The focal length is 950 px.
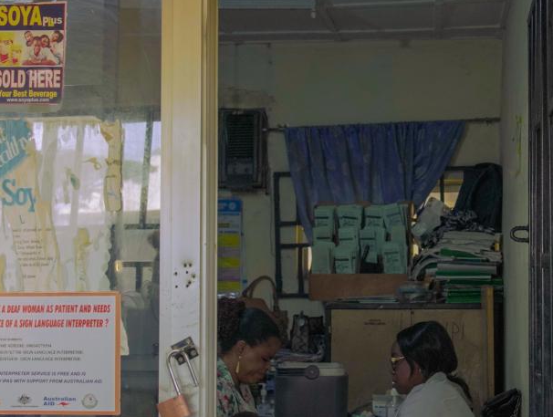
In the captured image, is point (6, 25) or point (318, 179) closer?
point (6, 25)

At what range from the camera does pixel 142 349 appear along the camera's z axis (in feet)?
7.49

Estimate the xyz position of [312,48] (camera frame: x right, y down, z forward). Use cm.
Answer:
(28, -123, 729)

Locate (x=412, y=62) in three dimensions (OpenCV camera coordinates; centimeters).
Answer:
(104, -111, 719)

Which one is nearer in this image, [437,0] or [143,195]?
[143,195]

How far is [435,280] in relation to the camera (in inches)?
235

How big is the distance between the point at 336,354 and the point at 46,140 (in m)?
3.64

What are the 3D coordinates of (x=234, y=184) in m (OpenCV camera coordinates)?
(-0.31, -0.18, 7.16)

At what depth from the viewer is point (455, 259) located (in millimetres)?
6003

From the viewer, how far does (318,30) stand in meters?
6.83

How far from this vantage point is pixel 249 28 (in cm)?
678

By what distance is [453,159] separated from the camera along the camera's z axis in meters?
7.03

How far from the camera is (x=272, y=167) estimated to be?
7.36 metres

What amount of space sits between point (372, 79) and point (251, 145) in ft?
3.47

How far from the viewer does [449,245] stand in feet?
19.9

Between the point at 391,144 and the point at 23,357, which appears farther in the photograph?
the point at 391,144

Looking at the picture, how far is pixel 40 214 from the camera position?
2.35 metres

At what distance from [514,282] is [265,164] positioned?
2583 mm

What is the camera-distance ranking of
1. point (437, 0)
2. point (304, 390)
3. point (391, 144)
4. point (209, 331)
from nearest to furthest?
point (209, 331), point (304, 390), point (437, 0), point (391, 144)

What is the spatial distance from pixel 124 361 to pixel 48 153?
547 mm

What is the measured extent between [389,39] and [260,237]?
5.90 ft

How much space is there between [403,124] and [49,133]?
16.3ft

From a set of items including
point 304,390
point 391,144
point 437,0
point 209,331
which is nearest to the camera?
point 209,331
